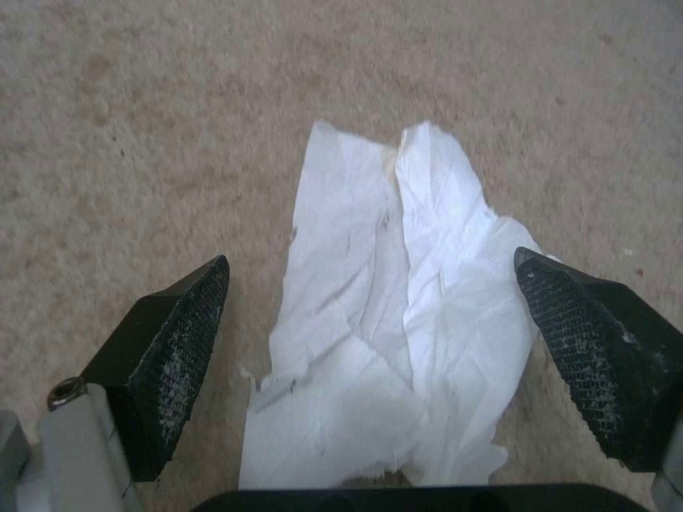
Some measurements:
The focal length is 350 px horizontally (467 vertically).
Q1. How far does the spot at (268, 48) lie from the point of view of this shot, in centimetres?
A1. It's 21.9 centimetres away.

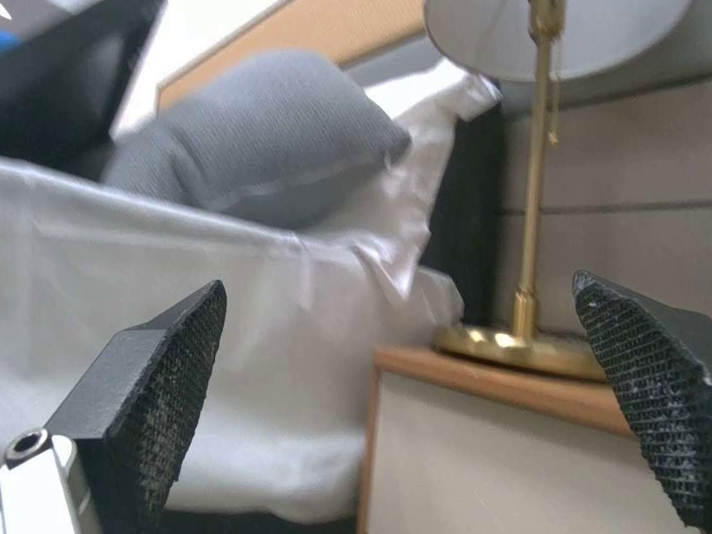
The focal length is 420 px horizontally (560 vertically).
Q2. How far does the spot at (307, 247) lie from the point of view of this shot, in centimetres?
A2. It's 49.1 centimetres away.

